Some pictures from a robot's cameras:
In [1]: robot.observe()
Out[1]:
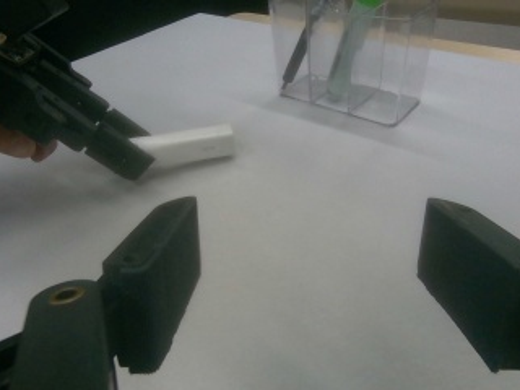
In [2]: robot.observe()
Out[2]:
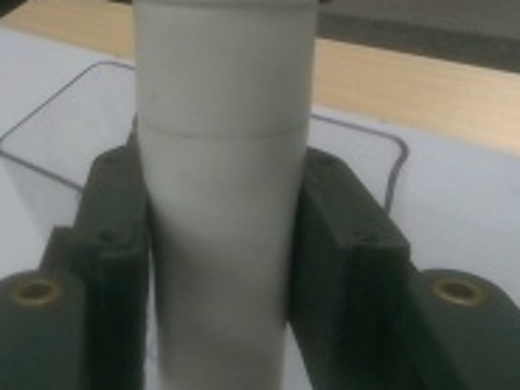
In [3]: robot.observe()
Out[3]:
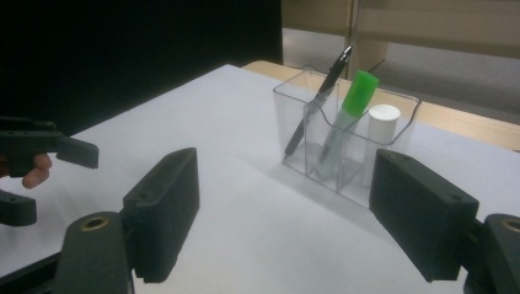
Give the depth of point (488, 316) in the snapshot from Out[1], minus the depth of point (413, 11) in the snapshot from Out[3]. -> -1.307 m
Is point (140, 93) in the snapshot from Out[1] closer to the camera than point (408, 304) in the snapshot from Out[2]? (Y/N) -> N
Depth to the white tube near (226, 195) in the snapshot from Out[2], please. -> 0.081 m
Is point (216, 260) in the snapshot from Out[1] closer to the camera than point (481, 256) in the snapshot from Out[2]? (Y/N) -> Y
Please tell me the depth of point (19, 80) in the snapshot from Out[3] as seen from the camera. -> 0.895 m
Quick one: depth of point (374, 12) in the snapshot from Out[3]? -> 1.499 m
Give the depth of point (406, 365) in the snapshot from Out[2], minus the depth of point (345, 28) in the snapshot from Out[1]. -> -0.192 m
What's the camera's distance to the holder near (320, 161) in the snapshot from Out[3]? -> 0.285 m
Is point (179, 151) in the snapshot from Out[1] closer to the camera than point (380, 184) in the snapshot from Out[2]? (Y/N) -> N
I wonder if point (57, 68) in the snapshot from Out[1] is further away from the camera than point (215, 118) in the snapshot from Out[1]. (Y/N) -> N
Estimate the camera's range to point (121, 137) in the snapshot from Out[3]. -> 0.434 m
